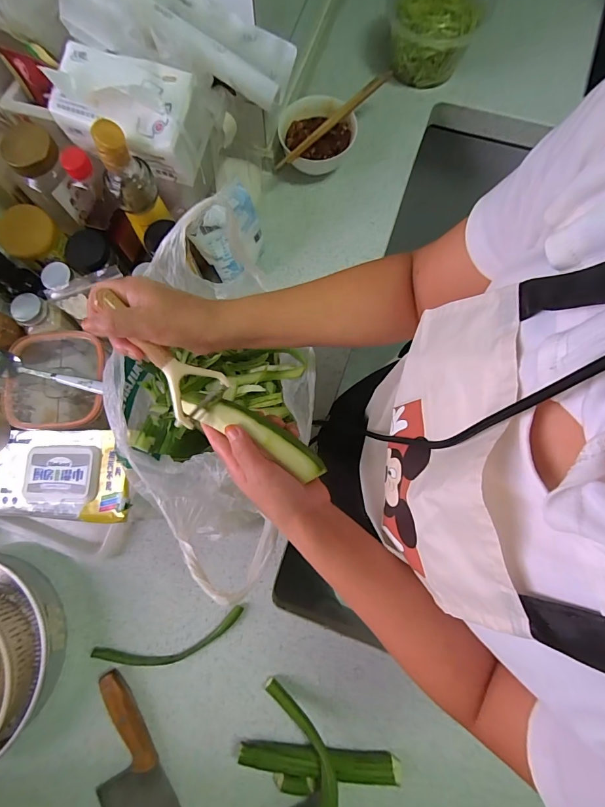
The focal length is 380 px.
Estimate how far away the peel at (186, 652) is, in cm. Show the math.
Endpoints: (90, 657), (243, 612)
Actual span ≈ 21.4 cm
Span in the image = √((243 − 90)² + (657 − 612)²) = 159 px
Depth = focal length × actual span ÷ span in the image = 380 × 21.4 ÷ 159 = 51.1 cm
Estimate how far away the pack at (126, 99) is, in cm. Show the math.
Endpoints: (43, 70), (213, 127)
Actual span ≈ 21.6 cm
Span in the image = √((213 − 43)² + (127 − 70)²) = 179 px
Depth = focal length × actual span ÷ span in the image = 380 × 21.6 ÷ 179 = 45.9 cm
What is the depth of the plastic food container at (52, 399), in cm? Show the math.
Endpoints: (2, 381), (102, 381)
Actual span ≈ 14.4 cm
Span in the image = 102 − 2 = 100 px
Depth = focal length × actual span ÷ span in the image = 380 × 14.4 ÷ 100 = 54.7 cm
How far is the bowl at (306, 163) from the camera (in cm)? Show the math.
Endpoints: (317, 94), (317, 177)
Actual span ≈ 13.9 cm
Span in the image = 177 − 94 = 83 px
Depth = focal length × actual span ÷ span in the image = 380 × 13.9 ÷ 83 = 63.6 cm
